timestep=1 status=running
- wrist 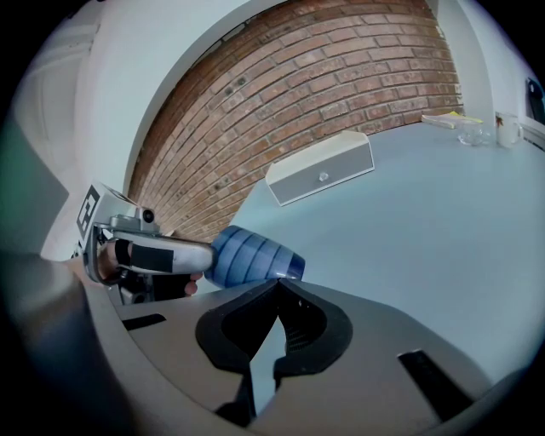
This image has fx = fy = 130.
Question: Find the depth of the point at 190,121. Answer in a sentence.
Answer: Looking through the camera, the point at 190,121 is about 495 mm away.

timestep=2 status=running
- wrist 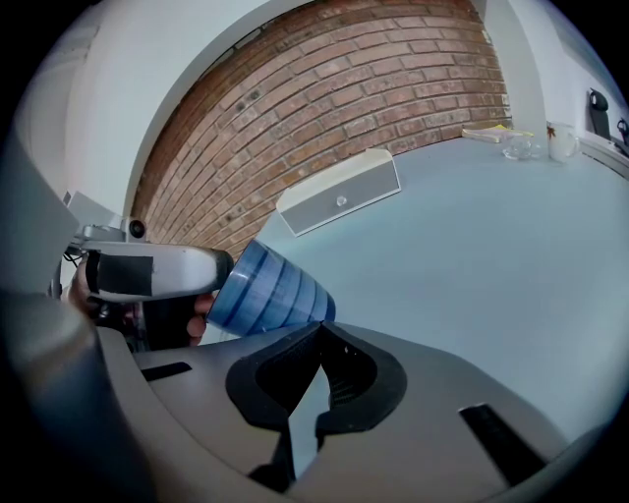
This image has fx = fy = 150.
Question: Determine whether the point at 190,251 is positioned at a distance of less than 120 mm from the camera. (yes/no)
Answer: Yes.

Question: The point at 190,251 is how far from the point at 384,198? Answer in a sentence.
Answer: From the point at 384,198 to the point at 190,251 it is 300 mm.

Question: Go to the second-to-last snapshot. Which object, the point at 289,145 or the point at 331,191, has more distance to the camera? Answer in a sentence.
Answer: In terms of distance to the camera, between the point at 289,145 and the point at 331,191 the larger belongs to the point at 289,145.

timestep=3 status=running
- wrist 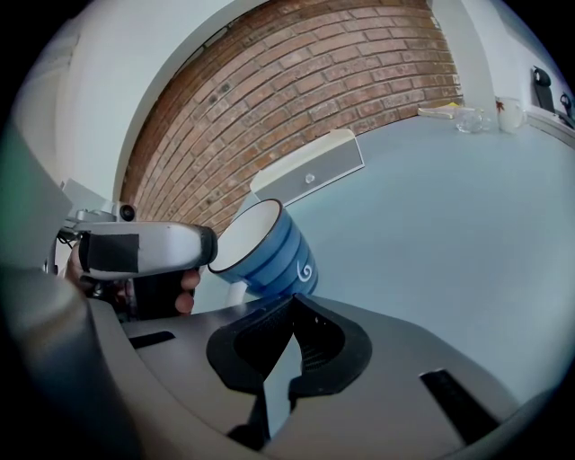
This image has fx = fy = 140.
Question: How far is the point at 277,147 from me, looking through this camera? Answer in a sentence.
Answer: From where the picture was taken, the point at 277,147 is about 515 mm away.

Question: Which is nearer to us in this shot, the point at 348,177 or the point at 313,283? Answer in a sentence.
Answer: Looking at the point at 348,177 and the point at 313,283, what sits nearer the lens is the point at 313,283.

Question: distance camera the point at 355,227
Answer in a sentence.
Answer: From the lens, the point at 355,227 is about 166 mm away.

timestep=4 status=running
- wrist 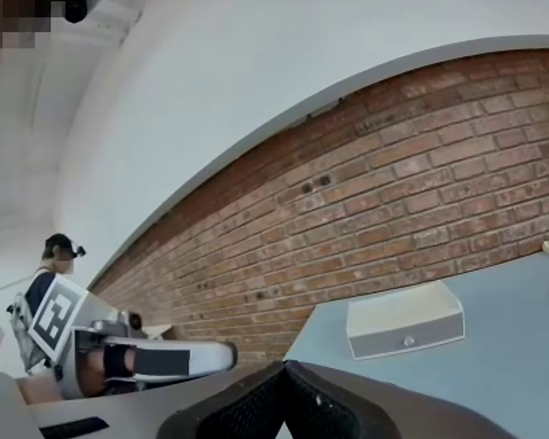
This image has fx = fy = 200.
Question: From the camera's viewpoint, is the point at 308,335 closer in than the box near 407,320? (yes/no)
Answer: No.

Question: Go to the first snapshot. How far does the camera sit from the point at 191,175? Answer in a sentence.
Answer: As far as I can tell, the point at 191,175 is 707 mm from the camera.

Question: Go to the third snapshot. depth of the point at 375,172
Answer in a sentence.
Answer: The z-distance from the camera to the point at 375,172 is 225 mm.

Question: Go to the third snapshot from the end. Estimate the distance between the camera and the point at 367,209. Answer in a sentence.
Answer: The distance from the camera to the point at 367,209 is 270 mm.

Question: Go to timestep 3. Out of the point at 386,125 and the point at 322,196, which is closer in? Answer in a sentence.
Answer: When the point at 386,125 and the point at 322,196 are compared by distance to the camera, the closer is the point at 322,196.

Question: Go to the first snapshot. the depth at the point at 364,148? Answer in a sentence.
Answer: Looking through the camera, the point at 364,148 is about 216 mm away.

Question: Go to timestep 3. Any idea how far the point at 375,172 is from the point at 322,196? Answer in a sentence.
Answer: From the point at 375,172 to the point at 322,196 it is 114 mm.

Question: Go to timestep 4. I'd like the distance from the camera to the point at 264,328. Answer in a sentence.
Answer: Along the camera's viewing axis, the point at 264,328 is 886 mm out.

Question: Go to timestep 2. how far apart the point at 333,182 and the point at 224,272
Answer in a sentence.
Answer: The distance from the point at 333,182 to the point at 224,272 is 239 mm.

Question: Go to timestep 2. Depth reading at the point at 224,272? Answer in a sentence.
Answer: From the lens, the point at 224,272 is about 73 mm away.

